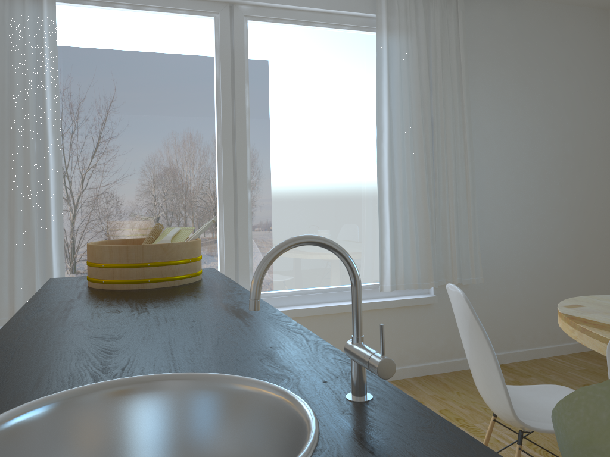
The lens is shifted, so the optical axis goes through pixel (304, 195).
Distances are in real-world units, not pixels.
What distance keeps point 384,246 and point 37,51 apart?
2350 mm

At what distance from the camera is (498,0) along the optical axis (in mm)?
3891

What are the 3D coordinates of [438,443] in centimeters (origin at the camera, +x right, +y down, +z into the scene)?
(14, 26, 55)

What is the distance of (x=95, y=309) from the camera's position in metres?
1.32

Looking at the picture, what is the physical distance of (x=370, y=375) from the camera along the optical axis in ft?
2.54

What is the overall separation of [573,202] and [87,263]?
3.67 metres

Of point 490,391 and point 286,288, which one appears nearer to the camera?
point 490,391

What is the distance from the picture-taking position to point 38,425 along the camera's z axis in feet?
2.23

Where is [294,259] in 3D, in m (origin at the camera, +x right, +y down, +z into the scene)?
(-0.07, 0.42, 3.43)

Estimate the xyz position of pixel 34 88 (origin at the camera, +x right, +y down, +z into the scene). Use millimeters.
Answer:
(-1448, -569, 2820)

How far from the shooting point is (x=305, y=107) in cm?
347

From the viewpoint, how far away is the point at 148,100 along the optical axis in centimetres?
314

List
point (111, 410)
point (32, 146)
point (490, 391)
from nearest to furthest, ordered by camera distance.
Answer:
point (111, 410) → point (490, 391) → point (32, 146)

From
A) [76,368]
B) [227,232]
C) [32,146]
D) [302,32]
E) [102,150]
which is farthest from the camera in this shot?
[302,32]

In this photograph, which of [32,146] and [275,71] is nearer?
[32,146]

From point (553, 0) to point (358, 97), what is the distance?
5.83 feet

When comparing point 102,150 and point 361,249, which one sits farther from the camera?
point 361,249

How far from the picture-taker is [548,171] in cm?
401

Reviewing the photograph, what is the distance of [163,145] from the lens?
3.17 m

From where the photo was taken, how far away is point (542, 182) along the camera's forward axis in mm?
3992

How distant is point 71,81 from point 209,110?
2.60 feet

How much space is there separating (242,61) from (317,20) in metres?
0.59

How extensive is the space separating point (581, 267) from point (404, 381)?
174cm
